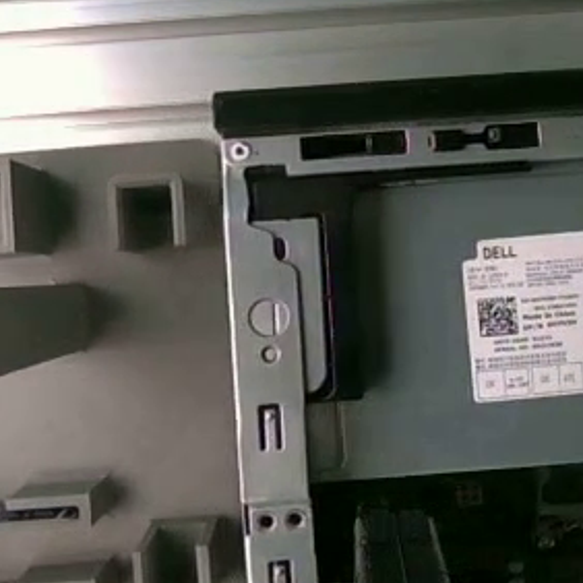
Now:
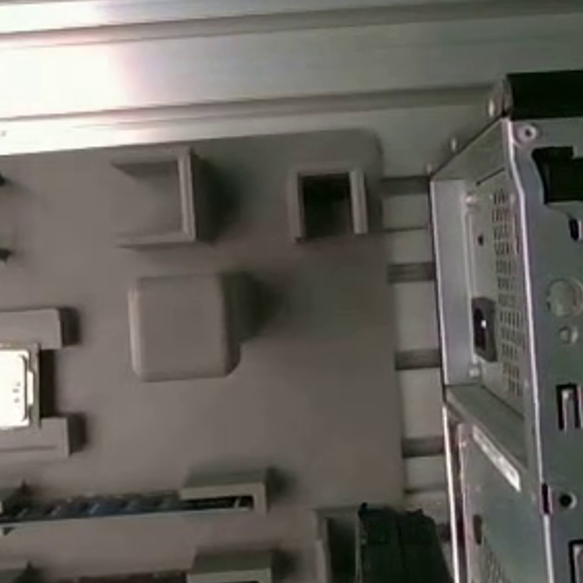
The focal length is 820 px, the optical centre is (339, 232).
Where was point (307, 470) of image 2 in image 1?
[145, 479]
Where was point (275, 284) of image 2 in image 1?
[114, 294]
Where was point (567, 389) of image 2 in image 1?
[269, 409]
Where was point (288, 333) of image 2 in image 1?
[126, 344]
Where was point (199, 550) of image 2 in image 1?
[35, 561]
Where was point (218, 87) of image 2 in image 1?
[60, 98]
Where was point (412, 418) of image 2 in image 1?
hidden
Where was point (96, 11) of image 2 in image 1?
out of view
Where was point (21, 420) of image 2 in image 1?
out of view
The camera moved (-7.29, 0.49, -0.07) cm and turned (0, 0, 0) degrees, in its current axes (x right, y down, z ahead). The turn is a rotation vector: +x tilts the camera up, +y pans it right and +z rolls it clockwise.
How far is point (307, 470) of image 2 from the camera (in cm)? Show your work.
In image 1: (145, 479)
Lens distortion: small
Without the rotation = (145, 479) rotated by (0, 0, 0) degrees = (145, 479)
Parallax in x = 145 − 307 = -162 px
Pixels from centre = 145 − 339 = -194 px
Depth = (focal length × move right − pixels from centre × move ahead) ÷ parallax = (820 × (-7.29) − (-194) × (-0.07)) ÷ (-162) = (-5977.8 − 13.58) ÷ (-162) = -5991.38 ÷ (-162) = 37.0 cm
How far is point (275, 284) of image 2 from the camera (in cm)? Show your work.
In image 1: (114, 294)
Lens distortion: small
Without the rotation = (114, 294) rotated by (0, 0, 0) degrees = (114, 294)
Parallax in x = 114 − 275 = -161 px
Pixels from centre = 114 − 339 = -225 px
Depth = (focal length × move right − pixels from centre × move ahead) ÷ parallax = (820 × (-7.29) − (-225) × (-0.07)) ÷ (-161) = (-5977.8 − 15.75) ÷ (-161) = -5993.55 ÷ (-161) = 37.2 cm
